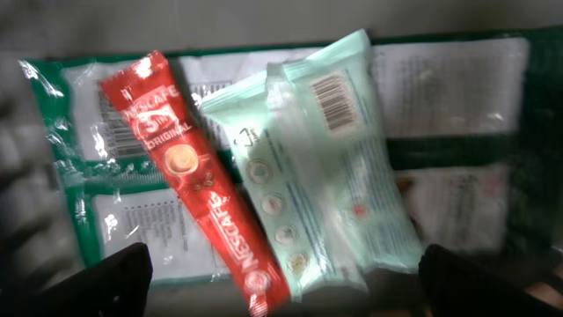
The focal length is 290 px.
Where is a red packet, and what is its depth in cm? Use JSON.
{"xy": [142, 92], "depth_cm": 14.8}
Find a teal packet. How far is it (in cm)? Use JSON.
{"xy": [302, 180], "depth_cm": 15.6}
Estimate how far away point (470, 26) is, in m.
0.156
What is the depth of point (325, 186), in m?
0.158
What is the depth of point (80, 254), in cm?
17.7
